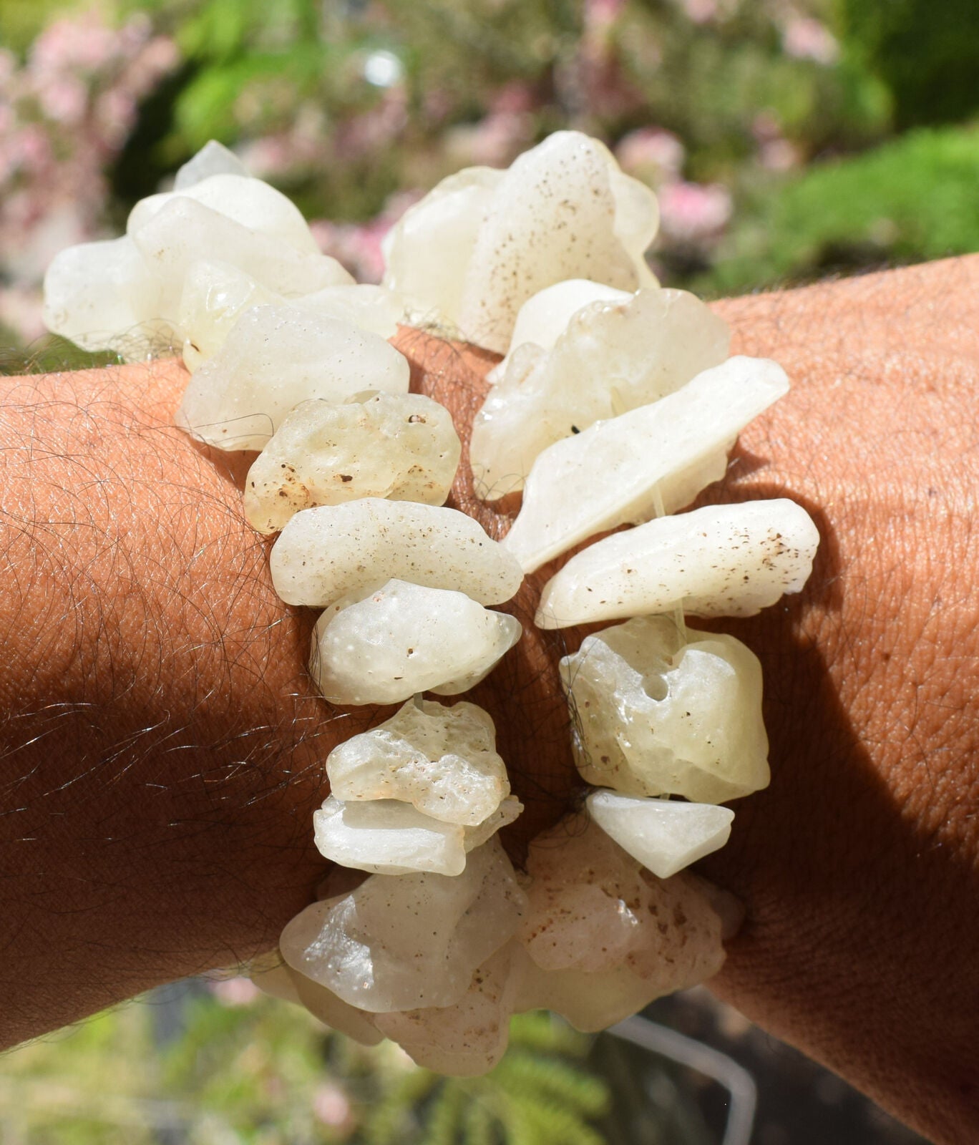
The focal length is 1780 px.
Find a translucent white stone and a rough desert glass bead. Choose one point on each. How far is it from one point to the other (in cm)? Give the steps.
Translucent white stone: at (640, 461), depth ≈ 16.6 cm
Rough desert glass bead: at (354, 457), depth ≈ 15.9 cm
Difference in the image plane ≈ 2.6 cm
Depth difference = 16.6 − 15.9 = 0.7 cm
Total distance = √(difference in the image plane² + depth difference²) = √(2.6² + 0.7²) = 2.7 cm
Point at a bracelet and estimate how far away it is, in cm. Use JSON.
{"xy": [436, 572], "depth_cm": 15.8}
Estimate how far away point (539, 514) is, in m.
0.166
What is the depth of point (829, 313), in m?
0.203
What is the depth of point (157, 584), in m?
0.159
